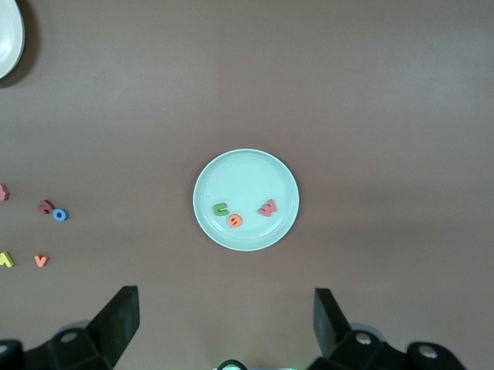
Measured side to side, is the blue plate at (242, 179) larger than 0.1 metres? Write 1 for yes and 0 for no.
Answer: 1
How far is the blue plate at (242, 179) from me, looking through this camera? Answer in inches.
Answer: 22.5 inches
